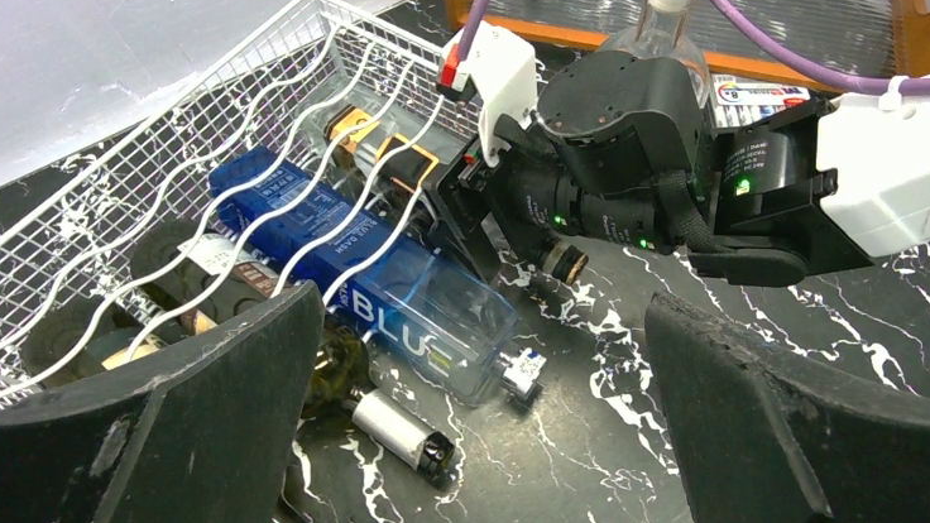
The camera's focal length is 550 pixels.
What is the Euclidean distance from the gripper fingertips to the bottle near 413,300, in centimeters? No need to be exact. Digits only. 25
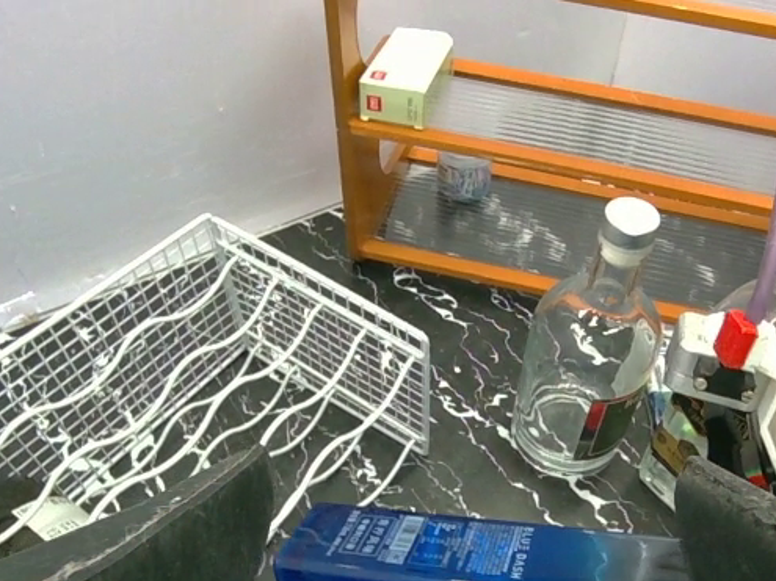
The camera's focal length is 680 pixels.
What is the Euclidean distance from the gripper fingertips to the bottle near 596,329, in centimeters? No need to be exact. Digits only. 31
